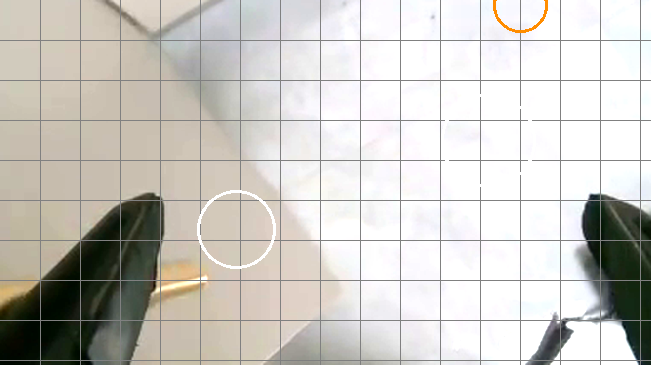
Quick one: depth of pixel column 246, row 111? Close to 0.776 meters.
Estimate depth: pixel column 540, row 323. Depth: 0.694 meters.
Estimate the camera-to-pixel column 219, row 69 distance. The depth is 0.786 meters.
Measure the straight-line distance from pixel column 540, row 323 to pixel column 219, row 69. My estimate is 0.546 meters.
